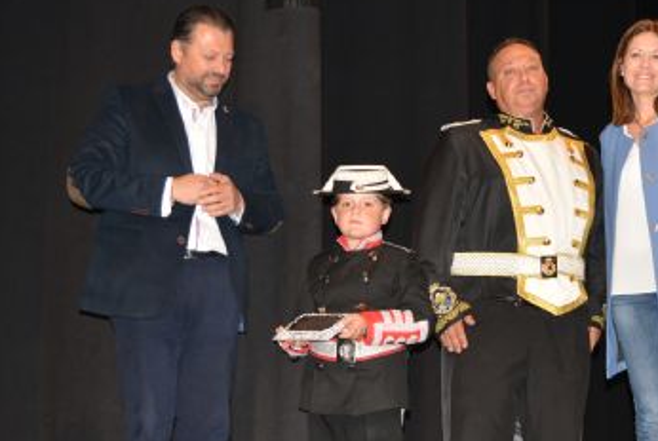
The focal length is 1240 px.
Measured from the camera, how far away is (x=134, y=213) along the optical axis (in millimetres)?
3675

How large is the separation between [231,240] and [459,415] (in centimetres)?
87

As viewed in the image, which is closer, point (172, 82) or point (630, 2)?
point (172, 82)

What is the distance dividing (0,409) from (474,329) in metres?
1.87

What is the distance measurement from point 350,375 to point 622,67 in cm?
124

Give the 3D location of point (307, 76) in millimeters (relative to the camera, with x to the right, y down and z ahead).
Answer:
(-70, -469, 4111)

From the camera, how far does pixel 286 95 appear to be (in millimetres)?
4108

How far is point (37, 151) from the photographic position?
4583 millimetres

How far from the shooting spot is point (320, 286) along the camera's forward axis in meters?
3.69

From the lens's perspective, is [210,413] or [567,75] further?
[567,75]

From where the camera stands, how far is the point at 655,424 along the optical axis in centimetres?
356

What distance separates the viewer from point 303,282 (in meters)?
3.97

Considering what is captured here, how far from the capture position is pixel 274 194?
387 cm

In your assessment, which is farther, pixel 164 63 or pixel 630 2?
pixel 630 2

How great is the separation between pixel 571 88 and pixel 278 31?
2974mm

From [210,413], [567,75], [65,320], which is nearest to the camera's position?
[210,413]

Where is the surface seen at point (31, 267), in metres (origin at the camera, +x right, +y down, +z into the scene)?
(-1.07, 0.17, 4.56)

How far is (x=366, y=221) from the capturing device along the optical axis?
366cm

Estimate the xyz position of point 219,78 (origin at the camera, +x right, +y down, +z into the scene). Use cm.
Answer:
(-32, -42, 375)

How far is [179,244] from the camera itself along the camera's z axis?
3.68m

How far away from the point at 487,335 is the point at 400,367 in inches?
11.3

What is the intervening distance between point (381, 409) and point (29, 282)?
5.37 feet

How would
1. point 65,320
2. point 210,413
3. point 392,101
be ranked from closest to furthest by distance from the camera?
point 210,413 → point 65,320 → point 392,101
